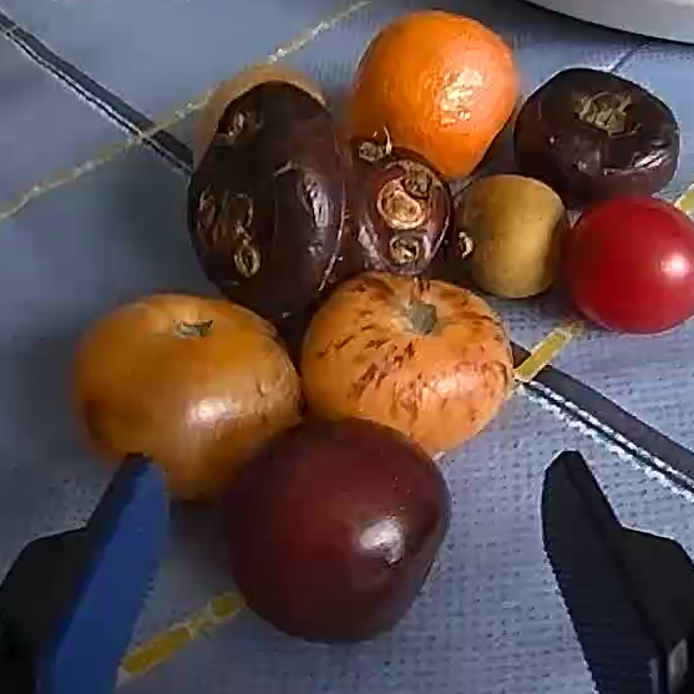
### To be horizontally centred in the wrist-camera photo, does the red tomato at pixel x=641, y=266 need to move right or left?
Left.

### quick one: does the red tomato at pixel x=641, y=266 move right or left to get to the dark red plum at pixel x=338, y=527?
Left.

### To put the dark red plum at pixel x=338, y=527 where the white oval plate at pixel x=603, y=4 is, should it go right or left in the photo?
Right.

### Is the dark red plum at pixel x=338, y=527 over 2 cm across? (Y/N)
Y.

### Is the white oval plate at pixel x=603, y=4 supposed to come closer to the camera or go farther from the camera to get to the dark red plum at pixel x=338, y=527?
Closer.

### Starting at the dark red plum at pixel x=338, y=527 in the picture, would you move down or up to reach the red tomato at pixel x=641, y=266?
Up.

